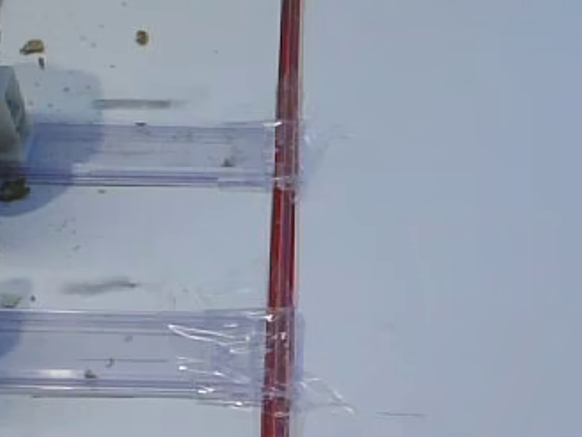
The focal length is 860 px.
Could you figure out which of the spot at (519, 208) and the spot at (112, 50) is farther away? The spot at (112, 50).
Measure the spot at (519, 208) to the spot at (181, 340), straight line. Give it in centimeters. Somewhere around 16.0 cm.
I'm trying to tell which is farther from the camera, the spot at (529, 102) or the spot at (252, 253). The spot at (529, 102) lies farther out.
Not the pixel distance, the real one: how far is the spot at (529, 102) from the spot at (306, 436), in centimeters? Around 21.1 cm, point to point.
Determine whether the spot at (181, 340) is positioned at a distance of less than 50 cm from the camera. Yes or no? yes
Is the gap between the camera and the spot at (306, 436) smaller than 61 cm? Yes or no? yes
